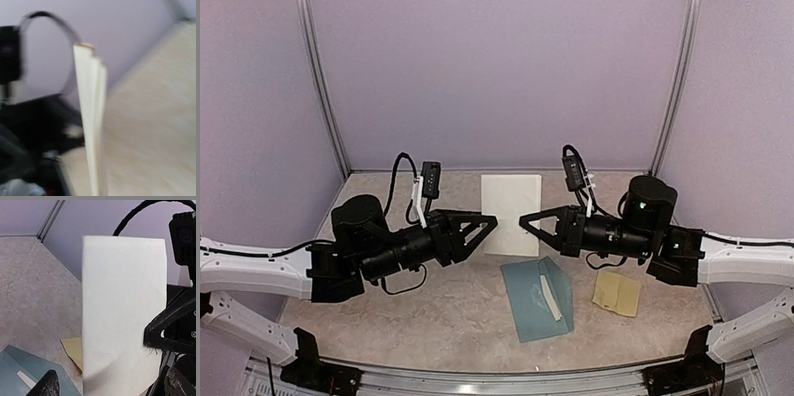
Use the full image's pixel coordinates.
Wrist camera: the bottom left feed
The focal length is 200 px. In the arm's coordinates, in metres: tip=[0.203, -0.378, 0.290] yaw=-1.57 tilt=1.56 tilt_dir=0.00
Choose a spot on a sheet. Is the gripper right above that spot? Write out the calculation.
Sheet: pixel (120, 313)
Spot straight below the gripper: (91, 395)
Error right in the image ~ -0.006 m (measured in the arm's xy plane; from this camera angle, the point appears right of the landing spot)
Error up in the image ~ 0.033 m
Image right, in the arm's axes = (cos(yaw), sin(yaw)) = (cos(-1.57), sin(-1.57)) = (0.001, -1.000)
Image up, in the arm's axes = (-sin(yaw), cos(yaw)) = (1.000, 0.001)
Move = error right * image right + error up * image up = -0.006 * (0.001, -1.000) + 0.033 * (1.000, 0.001) = (0.033, 0.006) m
Target = tip + move = (0.203, -0.378) + (0.033, 0.006) = (0.236, -0.372) m
Length of the move = sqrt(0.033**2 + 0.006**2) = 0.034 m
Lined up (within 0.02 m)? 0.034 >= 0.02, so no
